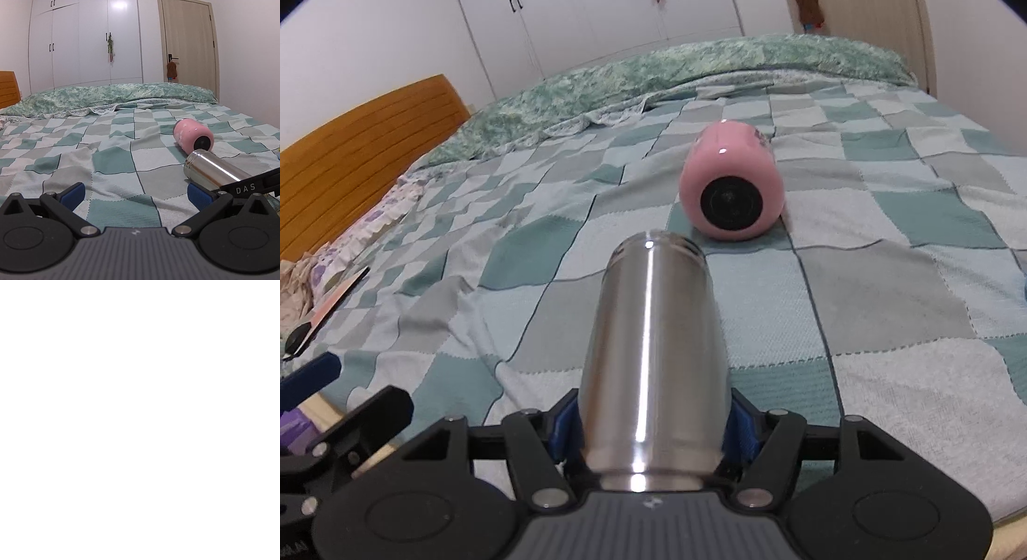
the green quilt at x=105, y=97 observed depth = 103.9 cm
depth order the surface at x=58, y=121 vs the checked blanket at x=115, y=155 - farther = the surface at x=58, y=121
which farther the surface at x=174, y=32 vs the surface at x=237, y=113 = the surface at x=174, y=32
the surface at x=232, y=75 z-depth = 186.3 cm
